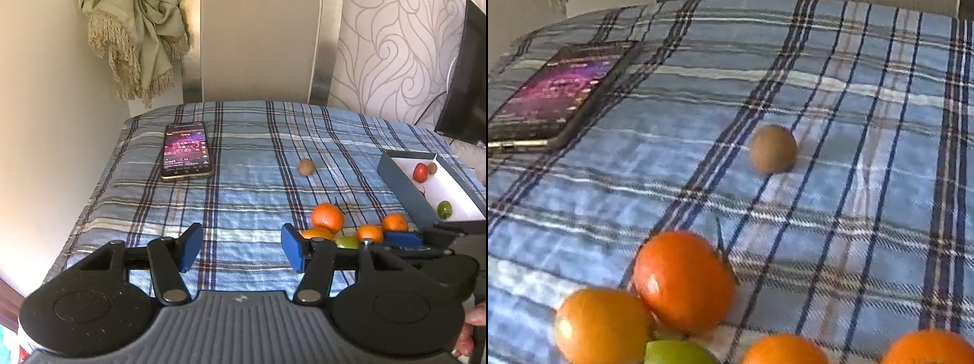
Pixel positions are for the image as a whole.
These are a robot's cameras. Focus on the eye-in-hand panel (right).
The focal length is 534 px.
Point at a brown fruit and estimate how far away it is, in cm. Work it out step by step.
Pixel: (774, 149)
Edge pixels: (767, 124), (777, 175)
Size in the image = sqrt((777 - 767)^2 + (175 - 124)^2) = 52 px
Physical size: about 2.7 cm
Depth = focal length * physical size / size in the image = 534 * 2.7 / 52 = 27.7 cm
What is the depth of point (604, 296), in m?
0.181
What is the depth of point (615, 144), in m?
0.300
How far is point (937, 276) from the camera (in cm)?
21.9
